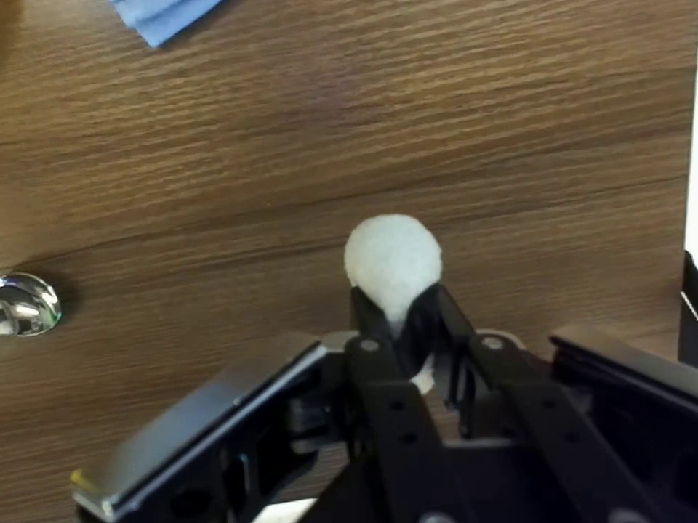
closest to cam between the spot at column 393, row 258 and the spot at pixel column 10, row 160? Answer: The spot at column 393, row 258 is closer.
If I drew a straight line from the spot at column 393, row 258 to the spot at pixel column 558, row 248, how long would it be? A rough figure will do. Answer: About 5 in, straight-line.
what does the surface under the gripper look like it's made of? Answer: it looks like wood, or something with a brown wood-grain finish.
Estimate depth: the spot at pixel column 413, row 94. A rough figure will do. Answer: The spot at pixel column 413, row 94 sits about 9 in away.
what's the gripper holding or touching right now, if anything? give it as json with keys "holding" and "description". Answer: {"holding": true, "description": "a soft-looking white object with a rounded end"}
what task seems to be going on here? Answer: the gripper seems to be picking up or moving a white, rounded object over a wood-look surface, though the end goal isn't clear.
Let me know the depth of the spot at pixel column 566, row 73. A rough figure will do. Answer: 9 in from the camera.
